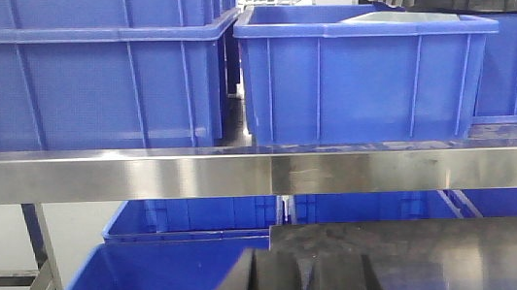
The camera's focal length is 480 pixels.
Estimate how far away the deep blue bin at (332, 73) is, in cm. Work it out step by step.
Actual size ≈ 30.9 cm
Edges: (243, 75), (480, 72)
Apparent size = √((480 - 243)² + (75 - 72)²) = 237 px
Distance from the camera = focal length × actual size / apparent size = 480 × 30.9 / 237 = 62.6 cm
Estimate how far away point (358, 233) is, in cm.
64.6
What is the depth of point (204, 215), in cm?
145.9
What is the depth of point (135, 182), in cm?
61.4
